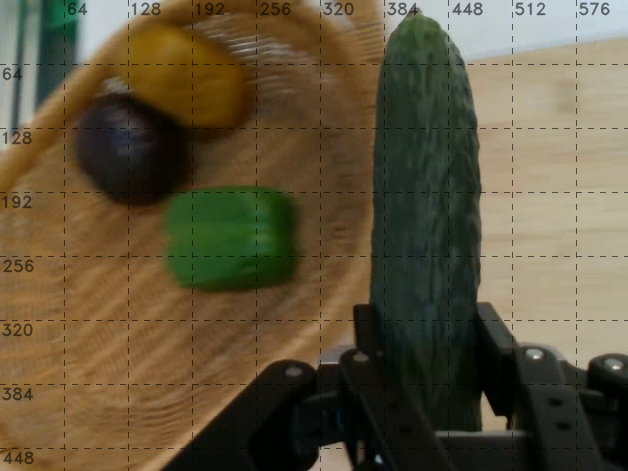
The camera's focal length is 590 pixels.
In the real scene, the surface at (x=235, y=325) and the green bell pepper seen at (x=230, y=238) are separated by 8.1 cm, point to point.
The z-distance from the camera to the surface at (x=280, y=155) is 42.3 cm.
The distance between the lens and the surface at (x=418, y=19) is 17.8 cm.
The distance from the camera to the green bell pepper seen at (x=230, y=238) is 36.4 cm.
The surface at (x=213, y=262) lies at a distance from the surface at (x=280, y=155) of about 9.9 cm.
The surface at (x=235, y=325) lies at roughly 41.8 cm from the camera.
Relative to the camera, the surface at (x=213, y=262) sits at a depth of 36.9 cm.
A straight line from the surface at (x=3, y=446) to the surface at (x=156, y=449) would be 10.4 cm long.
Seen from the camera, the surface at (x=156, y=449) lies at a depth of 41.0 cm.
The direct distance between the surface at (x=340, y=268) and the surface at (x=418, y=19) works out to 22.9 cm.
